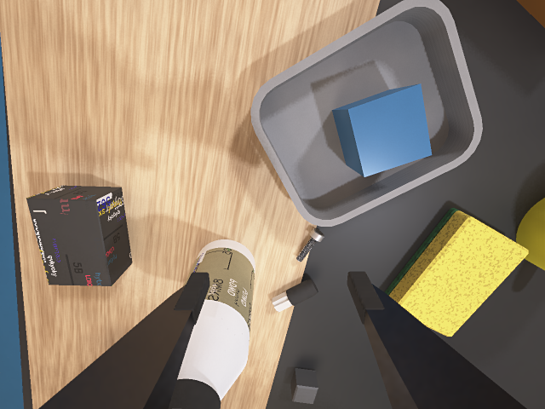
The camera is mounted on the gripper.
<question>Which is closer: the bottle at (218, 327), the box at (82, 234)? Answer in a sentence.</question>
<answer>In this photo, of the bottle at (218, 327) and the box at (82, 234), the one closer to the camera is the bottle.</answer>
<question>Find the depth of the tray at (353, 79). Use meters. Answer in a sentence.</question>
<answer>In this image, the depth of the tray at (353, 79) is roughly 0.193 m.</answer>
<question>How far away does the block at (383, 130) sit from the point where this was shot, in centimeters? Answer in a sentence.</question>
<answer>The camera sees the block at (383, 130) at a depth of 16.3 cm.</answer>
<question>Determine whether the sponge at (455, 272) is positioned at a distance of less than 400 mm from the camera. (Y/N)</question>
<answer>Y.</answer>
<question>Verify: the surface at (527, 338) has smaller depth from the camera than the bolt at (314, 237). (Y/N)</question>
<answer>N.</answer>
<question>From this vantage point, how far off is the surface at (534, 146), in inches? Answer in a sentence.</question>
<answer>Relative to the camera, the surface at (534, 146) sits at a depth of 8.5 in.</answer>
